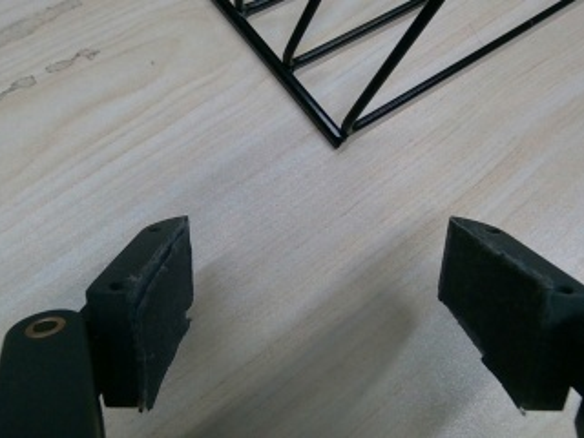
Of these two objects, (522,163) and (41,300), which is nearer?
(41,300)

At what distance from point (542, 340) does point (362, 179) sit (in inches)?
2.93

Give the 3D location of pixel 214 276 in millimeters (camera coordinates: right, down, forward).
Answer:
(-23, 17, 116)

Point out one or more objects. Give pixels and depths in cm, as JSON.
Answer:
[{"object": "rack", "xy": [340, 137], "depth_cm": 13.3}]

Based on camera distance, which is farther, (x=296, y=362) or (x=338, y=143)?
(x=338, y=143)

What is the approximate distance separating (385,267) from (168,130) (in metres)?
0.083

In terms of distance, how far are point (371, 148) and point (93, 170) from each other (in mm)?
91

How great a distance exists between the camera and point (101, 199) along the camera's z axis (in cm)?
12.1

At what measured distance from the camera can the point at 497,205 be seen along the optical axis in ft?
0.431

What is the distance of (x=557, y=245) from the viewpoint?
5.04 inches

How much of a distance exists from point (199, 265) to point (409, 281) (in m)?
0.063

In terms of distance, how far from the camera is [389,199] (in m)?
0.129

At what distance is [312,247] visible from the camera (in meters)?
0.122

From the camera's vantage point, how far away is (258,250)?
0.120 metres

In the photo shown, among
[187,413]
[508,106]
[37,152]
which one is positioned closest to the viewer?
[187,413]

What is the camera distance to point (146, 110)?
133 millimetres

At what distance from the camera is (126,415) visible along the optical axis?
0.320ft

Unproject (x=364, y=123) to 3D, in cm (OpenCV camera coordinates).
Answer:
(2.5, -3.3, 13.7)
